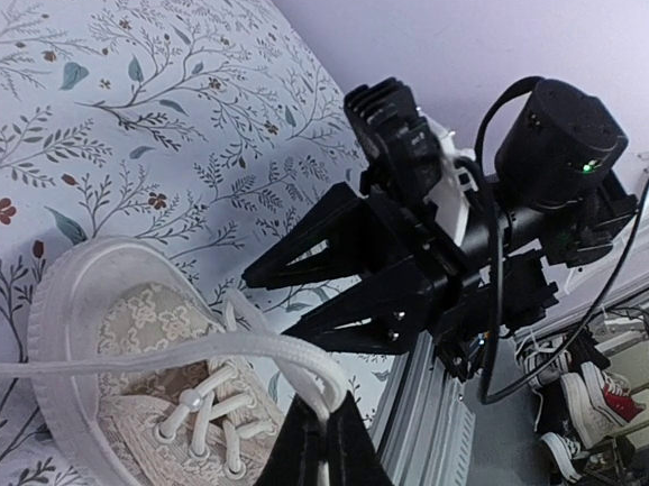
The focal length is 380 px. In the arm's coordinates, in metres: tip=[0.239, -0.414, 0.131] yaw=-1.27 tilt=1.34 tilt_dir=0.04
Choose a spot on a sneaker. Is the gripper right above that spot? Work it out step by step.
Sneaker: pixel (199, 423)
Spot straight below the gripper: (194, 429)
Gap right in the picture ≈ 0.002 m
Gap up in the picture ≈ 0.003 m
Picture right, in the arm's axes = (cos(yaw), sin(yaw)) = (cos(-1.27), sin(-1.27)) = (0.296, -0.955)
Picture up, in the arm's axes = (-sin(yaw), cos(yaw)) = (0.955, 0.296)
Move = gap right × picture right + gap up × picture up = 0.002 × (0.296, -0.955) + 0.003 × (0.955, 0.296) = (0.003, -0.001) m
Target = tip + move = (0.239, -0.414) + (0.003, -0.001) = (0.242, -0.415) m
Distance to move = √(0.003² + (-0.001)²) = 0.003 m
Lined up (within 0.02 m)? 0.003 < 0.02, so yes
